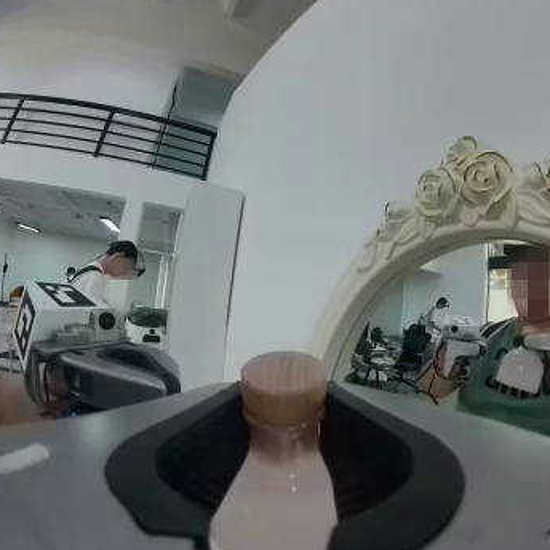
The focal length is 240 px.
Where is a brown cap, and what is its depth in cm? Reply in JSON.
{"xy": [283, 387], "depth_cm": 9.3}
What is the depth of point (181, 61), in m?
2.734
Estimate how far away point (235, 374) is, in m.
0.813
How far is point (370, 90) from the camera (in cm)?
36.1
